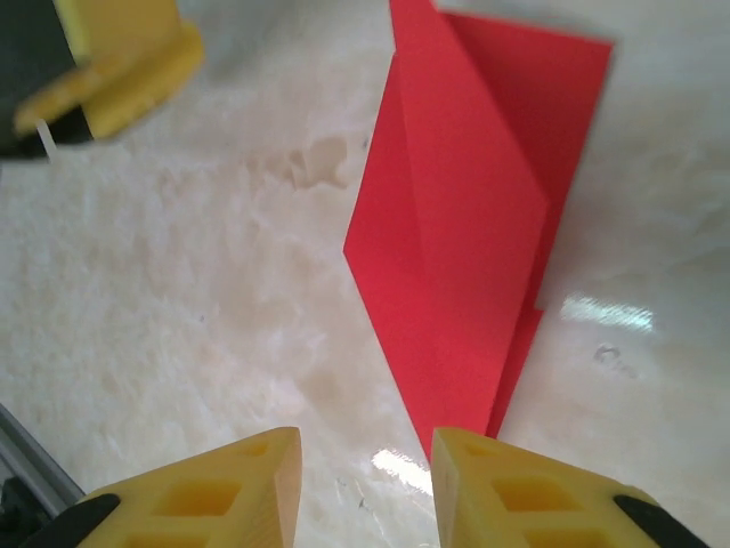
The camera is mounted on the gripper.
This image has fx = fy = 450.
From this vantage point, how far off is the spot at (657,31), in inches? 5.8 inches.
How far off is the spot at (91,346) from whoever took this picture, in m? 0.363 metres.
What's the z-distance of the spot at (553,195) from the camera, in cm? 16.3 centimetres.
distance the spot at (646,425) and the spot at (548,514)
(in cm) 11.0 centimetres.
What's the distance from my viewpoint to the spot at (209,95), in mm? 289 millimetres.
